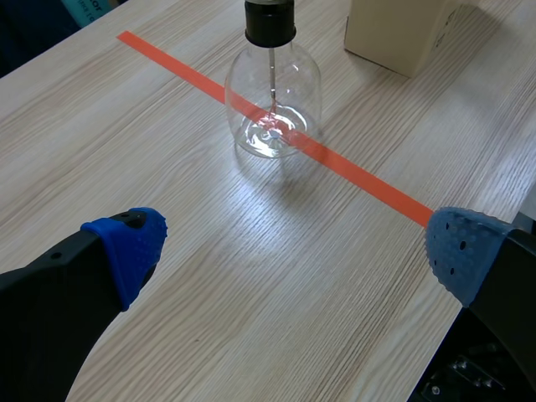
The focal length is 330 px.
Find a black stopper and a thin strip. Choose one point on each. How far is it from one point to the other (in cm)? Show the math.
Black stopper: pixel (270, 28), depth ≈ 23.8 cm
Thin strip: pixel (336, 162), depth ≈ 33.2 cm
Gap across the image ≈ 10.8 cm
Depth gap = 33.2 − 23.8 = 9.4 cm
Straight-line distance = √(gap across the image² + depth gap²) = √(10.8² + 9.4²) = 14.3 cm
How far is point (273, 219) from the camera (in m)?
0.307
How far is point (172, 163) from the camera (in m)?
0.348
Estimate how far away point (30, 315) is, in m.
0.063
